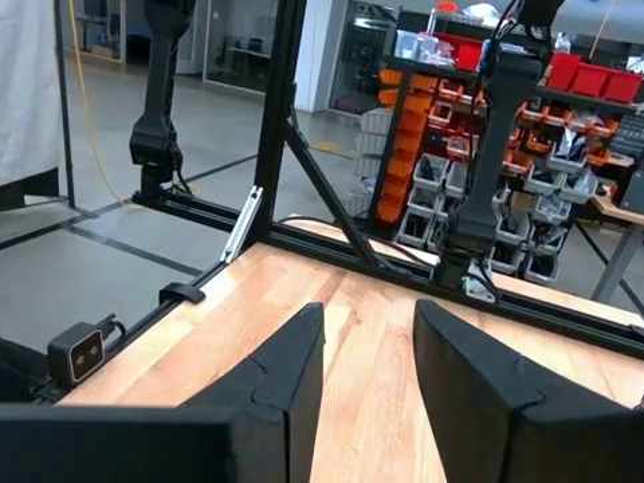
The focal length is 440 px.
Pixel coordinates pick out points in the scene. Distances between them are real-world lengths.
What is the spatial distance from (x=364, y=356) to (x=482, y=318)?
0.885 feet

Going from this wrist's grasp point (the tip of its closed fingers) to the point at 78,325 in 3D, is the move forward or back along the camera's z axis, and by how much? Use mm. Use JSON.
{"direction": "forward", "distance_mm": 353}

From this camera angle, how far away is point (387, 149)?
319.1 cm

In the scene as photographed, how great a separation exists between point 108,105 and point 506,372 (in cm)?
582.4

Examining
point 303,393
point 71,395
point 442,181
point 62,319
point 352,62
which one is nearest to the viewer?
point 303,393

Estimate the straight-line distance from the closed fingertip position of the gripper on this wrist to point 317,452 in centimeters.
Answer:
37.8

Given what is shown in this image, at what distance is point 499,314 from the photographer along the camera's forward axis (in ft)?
2.516

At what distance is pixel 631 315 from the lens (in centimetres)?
83.7

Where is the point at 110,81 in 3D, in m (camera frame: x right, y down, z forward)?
(-2.722, -2.064, 5.499)

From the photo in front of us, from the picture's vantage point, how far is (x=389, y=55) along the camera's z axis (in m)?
3.154

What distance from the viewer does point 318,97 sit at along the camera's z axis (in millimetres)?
5641

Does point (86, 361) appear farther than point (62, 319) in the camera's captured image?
No

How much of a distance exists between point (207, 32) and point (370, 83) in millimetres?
2487

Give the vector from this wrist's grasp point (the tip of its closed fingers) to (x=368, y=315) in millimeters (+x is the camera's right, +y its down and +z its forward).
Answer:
(64, 100, 582)

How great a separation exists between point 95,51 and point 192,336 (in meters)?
6.631

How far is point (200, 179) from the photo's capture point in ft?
12.757

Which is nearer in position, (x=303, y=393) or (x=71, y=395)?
(x=303, y=393)

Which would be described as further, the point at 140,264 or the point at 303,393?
the point at 140,264

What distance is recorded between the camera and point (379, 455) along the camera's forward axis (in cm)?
44.2

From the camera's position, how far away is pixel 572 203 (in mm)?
2457

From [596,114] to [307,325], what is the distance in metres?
2.716

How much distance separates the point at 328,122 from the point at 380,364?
5233 millimetres

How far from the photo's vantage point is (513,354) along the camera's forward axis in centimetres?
7.3

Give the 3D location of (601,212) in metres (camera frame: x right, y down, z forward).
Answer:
(1.515, -0.156, 2.317)

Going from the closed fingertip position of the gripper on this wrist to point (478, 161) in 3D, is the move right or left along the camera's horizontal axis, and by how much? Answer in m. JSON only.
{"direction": "right", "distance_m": 0.242}

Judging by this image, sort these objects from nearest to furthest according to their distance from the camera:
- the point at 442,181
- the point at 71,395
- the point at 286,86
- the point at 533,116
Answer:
1. the point at 71,395
2. the point at 286,86
3. the point at 533,116
4. the point at 442,181

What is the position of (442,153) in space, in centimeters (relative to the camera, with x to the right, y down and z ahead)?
(80.4, -58.8, 288.7)
